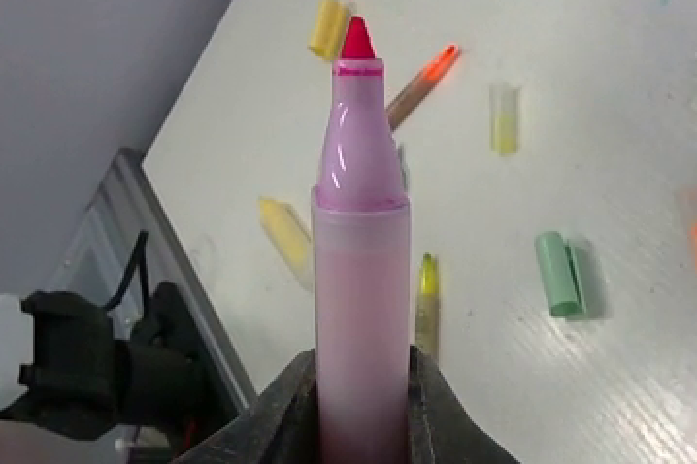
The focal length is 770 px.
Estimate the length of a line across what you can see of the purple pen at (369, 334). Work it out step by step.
Actual size ≈ 1.4 cm
Edges: (318, 336), (409, 333)
Size in the image = sqrt((409 - 318)^2 + (336 - 333)^2) = 91 px
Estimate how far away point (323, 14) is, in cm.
54.9
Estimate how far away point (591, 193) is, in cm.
38.8
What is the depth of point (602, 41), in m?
0.40
